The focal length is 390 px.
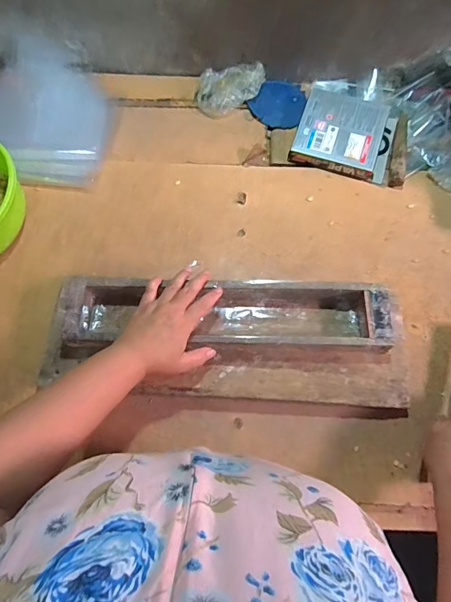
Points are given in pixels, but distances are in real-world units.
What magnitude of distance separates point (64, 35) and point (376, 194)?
595 millimetres

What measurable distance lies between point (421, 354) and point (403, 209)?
0.772 ft

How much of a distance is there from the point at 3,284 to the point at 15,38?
44.6 cm

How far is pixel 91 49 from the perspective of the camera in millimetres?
689

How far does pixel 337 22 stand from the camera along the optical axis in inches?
23.83

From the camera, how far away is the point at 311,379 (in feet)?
1.673

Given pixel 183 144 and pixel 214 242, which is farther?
pixel 183 144

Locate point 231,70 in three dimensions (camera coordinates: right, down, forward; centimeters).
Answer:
(1.0, -40.7, 68.2)

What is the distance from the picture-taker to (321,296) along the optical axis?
1.767 ft

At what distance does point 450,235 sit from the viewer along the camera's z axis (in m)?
0.607

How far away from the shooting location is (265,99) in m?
0.690

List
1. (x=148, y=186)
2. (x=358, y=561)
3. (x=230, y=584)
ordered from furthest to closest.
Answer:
(x=148, y=186)
(x=358, y=561)
(x=230, y=584)

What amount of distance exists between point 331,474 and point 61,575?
37.2 centimetres

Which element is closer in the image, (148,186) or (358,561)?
(358,561)

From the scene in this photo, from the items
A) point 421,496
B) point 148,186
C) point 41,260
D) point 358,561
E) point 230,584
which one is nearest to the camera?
point 230,584

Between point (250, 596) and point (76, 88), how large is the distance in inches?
32.35

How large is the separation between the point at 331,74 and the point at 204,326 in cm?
51.9

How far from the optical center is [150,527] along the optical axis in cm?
24.1

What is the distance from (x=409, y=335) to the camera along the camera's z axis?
22.12 inches

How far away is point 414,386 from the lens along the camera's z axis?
0.537 m

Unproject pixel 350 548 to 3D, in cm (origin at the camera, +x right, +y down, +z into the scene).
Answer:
(8.1, 15.9, 24.9)

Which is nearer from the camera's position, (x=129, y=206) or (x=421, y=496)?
(x=421, y=496)

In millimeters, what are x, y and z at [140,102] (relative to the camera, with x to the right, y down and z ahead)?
(-156, -364, 710)
